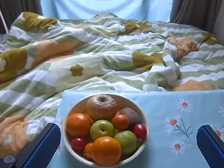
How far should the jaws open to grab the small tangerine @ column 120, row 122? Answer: 36 millimeters
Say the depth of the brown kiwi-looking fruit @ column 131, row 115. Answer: 365 millimeters
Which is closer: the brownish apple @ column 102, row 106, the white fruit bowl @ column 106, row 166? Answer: The white fruit bowl
